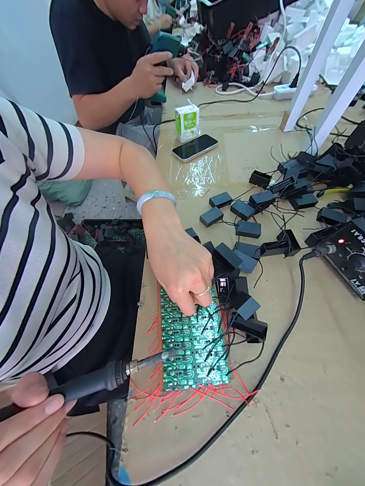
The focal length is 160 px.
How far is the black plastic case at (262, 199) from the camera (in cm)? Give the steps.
Endpoints: (249, 202), (274, 194)
Real span ≈ 6.0 cm
Span in pixels = sqrt((274 - 249)^2 + (202 - 194)^2) = 26 px
Depth = focal length * real span / span in pixels = 160 * 6.0 / 26 = 36.9 cm
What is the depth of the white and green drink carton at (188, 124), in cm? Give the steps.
Endpoints: (187, 98), (187, 142)
Real span ≈ 13.7 cm
Span in pixels = 142 - 98 = 44 px
Depth = focal length * real span / span in pixels = 160 * 13.7 / 44 = 49.8 cm
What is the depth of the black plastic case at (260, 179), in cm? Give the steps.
Endpoints: (250, 176), (269, 182)
Real span ≈ 5.3 cm
Span in pixels = sqrt((269 - 250)^2 + (182 - 176)^2) = 20 px
Depth = focal length * real span / span in pixels = 160 * 5.3 / 20 = 42.4 cm
